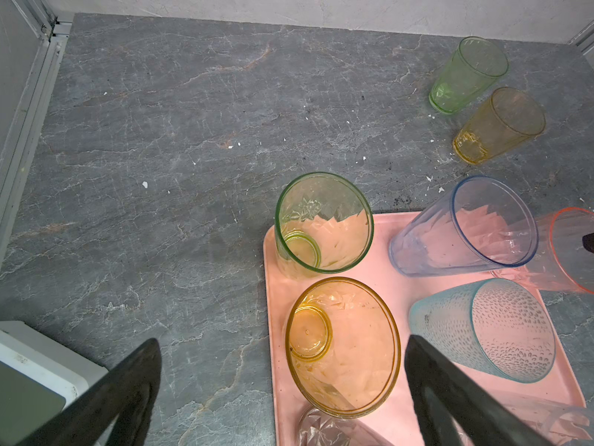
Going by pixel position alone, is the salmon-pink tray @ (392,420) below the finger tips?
Yes.
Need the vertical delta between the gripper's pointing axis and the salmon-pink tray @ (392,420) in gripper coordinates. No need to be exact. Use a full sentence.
In tool coordinates, the vertical delta from the gripper's pointing axis to the salmon-pink tray @ (392,420) is 239 mm down.
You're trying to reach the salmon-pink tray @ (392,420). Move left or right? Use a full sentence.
Relative to my fingers, the salmon-pink tray @ (392,420) is on my right.
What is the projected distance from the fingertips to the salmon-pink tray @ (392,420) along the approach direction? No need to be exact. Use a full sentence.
Depth-wise, along the approach, the salmon-pink tray @ (392,420) lies in front of the fingers by 91 mm.
